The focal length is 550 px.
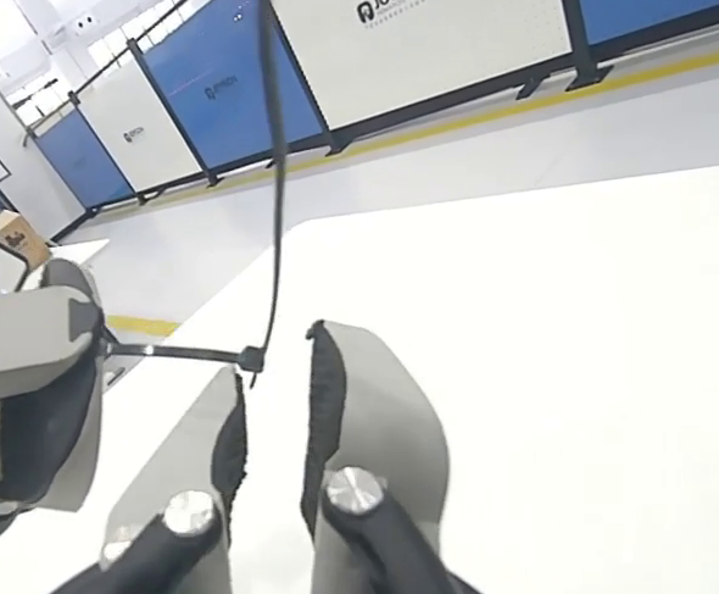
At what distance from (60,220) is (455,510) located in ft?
16.27

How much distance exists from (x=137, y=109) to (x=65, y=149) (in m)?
1.04

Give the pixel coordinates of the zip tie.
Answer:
(278, 155)

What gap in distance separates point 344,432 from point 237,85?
3.89 m

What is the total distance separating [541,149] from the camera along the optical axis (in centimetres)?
227.6

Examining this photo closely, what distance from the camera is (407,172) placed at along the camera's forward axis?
2.70m

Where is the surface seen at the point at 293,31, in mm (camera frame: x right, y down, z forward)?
(-395, -1437, 3196)

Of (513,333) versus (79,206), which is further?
(79,206)

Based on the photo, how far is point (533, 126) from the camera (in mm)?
2464

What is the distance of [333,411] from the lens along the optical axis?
0.336 feet

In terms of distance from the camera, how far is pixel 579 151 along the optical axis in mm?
2129

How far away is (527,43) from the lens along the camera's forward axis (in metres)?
2.66

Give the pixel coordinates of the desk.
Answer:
(712, 373)

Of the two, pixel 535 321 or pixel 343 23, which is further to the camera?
pixel 343 23

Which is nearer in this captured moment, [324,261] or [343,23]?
[324,261]

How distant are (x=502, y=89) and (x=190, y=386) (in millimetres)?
2687

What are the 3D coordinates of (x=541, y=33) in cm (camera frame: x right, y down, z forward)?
(76.4, -110.6, 261.0)

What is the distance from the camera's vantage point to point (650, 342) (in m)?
0.32

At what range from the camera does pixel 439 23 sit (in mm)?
2786
